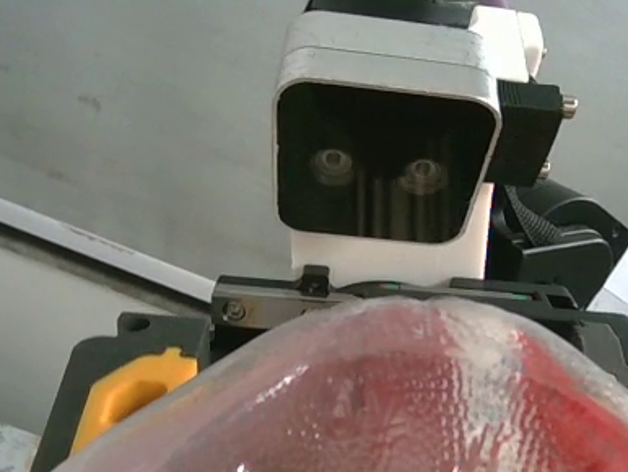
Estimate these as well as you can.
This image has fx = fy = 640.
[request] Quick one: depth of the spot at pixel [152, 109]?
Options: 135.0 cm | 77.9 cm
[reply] 77.9 cm
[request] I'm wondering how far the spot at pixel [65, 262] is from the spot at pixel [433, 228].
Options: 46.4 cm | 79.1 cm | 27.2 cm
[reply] 79.1 cm
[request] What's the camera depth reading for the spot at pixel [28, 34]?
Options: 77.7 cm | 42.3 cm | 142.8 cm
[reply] 77.7 cm
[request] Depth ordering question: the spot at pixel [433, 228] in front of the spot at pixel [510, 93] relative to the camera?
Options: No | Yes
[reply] No
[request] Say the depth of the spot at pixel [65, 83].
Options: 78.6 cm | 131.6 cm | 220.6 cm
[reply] 78.6 cm
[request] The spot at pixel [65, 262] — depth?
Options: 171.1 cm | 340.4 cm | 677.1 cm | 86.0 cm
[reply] 86.0 cm
